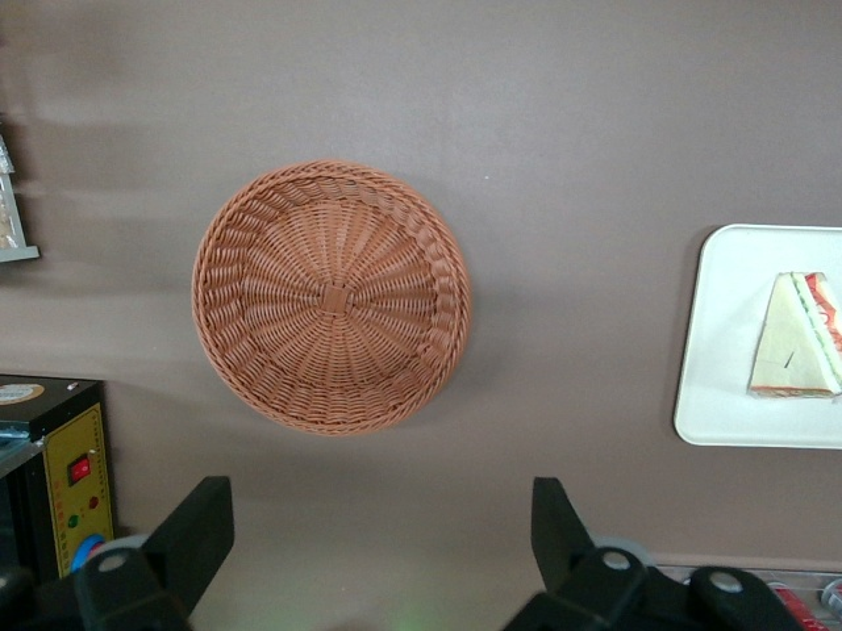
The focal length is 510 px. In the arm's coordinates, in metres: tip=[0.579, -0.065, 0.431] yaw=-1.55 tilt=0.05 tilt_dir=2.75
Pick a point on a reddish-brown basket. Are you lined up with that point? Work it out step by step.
Reddish-brown basket: pixel (332, 289)
Where the gripper would land: (418, 290)
Error right in the image ≈ -0.096 m
Error up in the image ≈ 0.002 m
Image right, in the arm's axes = (cos(yaw), sin(yaw)) = (cos(-1.55), sin(-1.55)) = (0.021, -1.000)
Image up, in the arm's axes = (-sin(yaw), cos(yaw)) = (1.000, 0.021)
Move = error right × image right + error up × image up = -0.096 × (0.021, -1.000) + 0.002 × (1.000, 0.021) = (0.000, 0.096) m
Goal = tip + move = (0.579, -0.065) + (0.000, 0.096) = (0.579, 0.031) m
Length of the move = √(0.000² + 0.096²) = 0.096 m
Lined up (within 0.02 m)? 0.096 ≥ 0.02, so no
